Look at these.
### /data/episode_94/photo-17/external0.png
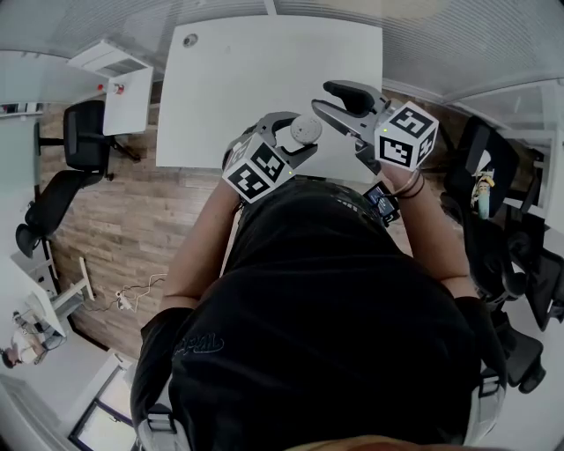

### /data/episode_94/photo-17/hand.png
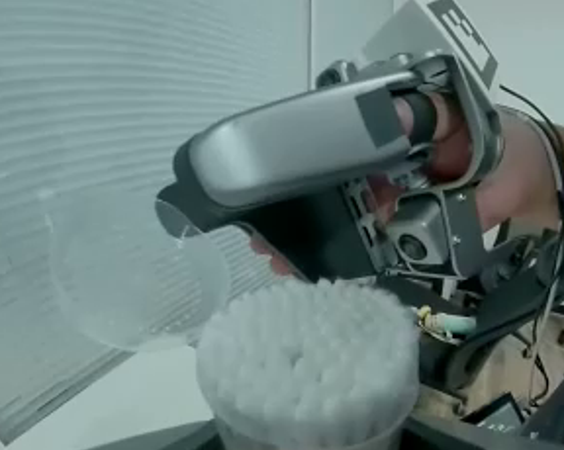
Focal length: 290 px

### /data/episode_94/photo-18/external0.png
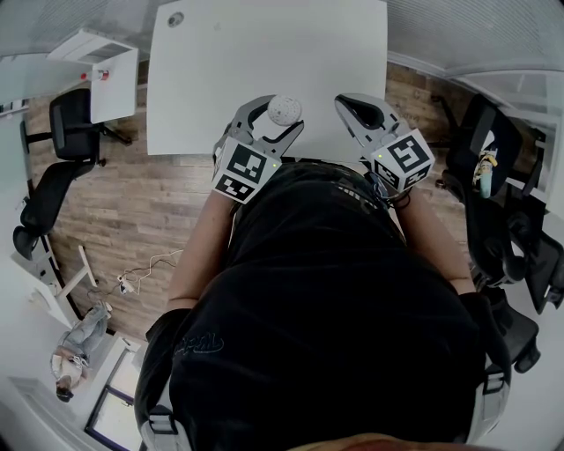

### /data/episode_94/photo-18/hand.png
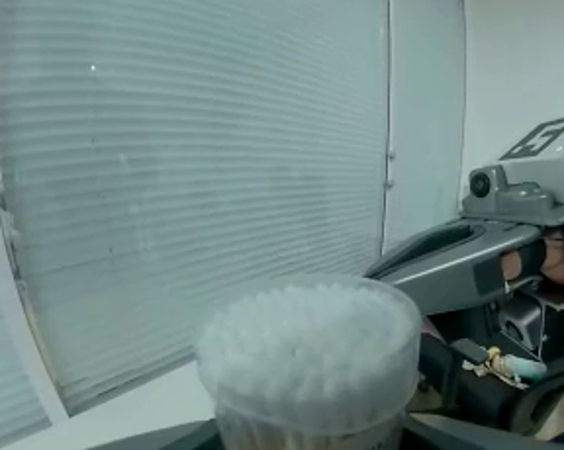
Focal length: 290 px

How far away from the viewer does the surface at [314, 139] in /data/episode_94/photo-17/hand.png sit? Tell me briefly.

89 mm from the camera.

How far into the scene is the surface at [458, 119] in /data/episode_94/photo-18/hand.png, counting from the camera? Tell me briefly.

The camera is 1564 mm from the surface at [458, 119] in /data/episode_94/photo-18/hand.png.

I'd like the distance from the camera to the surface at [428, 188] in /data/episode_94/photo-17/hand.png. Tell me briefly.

The camera is 136 mm from the surface at [428, 188] in /data/episode_94/photo-17/hand.png.

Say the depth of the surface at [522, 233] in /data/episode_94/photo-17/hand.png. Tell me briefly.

It's 1218 mm away.

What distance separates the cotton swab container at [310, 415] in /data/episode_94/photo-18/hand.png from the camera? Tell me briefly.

Its depth is about 47 mm.

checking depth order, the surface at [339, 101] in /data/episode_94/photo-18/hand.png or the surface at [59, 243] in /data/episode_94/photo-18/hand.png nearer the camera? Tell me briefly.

Looks like the surface at [59, 243] in /data/episode_94/photo-18/hand.png.

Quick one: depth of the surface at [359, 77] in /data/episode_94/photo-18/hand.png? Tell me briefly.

Somewhere near 848 mm.

